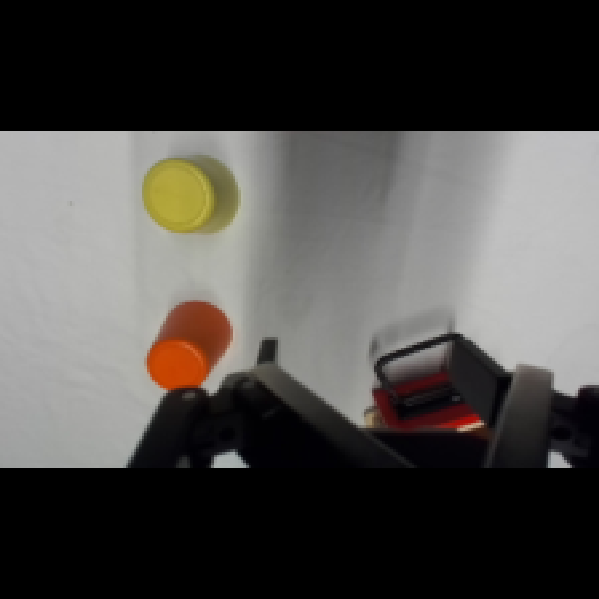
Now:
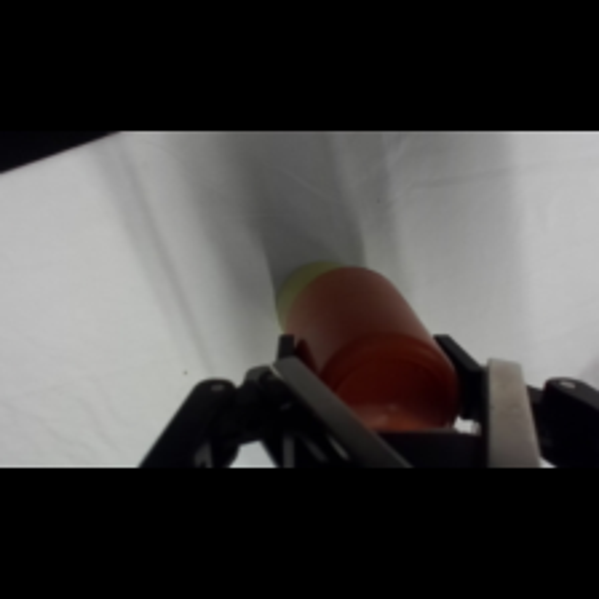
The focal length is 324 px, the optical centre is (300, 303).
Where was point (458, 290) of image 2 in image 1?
[308, 226]
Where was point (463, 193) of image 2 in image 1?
[333, 153]
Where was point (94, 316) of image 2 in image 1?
out of view
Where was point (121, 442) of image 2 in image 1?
out of view
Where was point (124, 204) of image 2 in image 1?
out of view
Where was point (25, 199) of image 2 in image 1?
out of view
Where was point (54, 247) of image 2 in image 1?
out of view
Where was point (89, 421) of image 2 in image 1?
out of view
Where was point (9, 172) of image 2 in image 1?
out of view
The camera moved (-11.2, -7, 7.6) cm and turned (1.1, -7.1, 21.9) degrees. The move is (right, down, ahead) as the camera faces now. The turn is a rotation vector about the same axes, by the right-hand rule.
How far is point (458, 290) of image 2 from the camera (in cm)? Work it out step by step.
Match in image 1: (308, 226)
Lens distortion: small
With the camera's turn undone = (308, 226) rotated by (-1.1, 7.1, -21.9) degrees = (319, 227)
Disparity in x = 319 - 458 = -139 px
Pixels from centre = 319 - 300 = 19 px
Depth = (focal length * move right - pixels from centre * move ahead) / disparity = (324 * (-11.2) - 19 * 7.6) / (-139) = (-3628.8 - 144.4) / (-139) = -3773.2 / (-139) = 27.1 cm
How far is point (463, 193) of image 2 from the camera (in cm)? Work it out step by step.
Match in image 1: (333, 153)
Lens distortion: small
With the camera's turn undone = (333, 153) rotated by (-1.1, 7.1, -21.9) degrees = (315, 150)
Disparity in x = 315 - 463 = -148 px
Pixels from centre = 315 - 300 = 15 px
Depth = (focal length * move right - pixels from centre * move ahead) / disparity = (324 * (-11.2) - 15 * 7.6) / (-148) = (-3628.8 - 114) / (-148) = -3742.8 / (-148) = 25.3 cm
